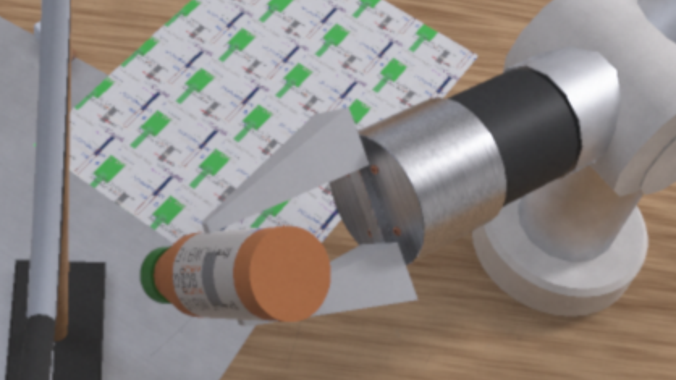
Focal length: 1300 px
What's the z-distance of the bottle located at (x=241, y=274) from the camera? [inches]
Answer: 22.6 in
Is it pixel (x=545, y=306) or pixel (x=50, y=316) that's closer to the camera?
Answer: pixel (x=50, y=316)
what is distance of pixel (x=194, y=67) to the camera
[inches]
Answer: 39.4 in
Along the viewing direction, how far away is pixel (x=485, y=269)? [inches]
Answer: 36.9 in
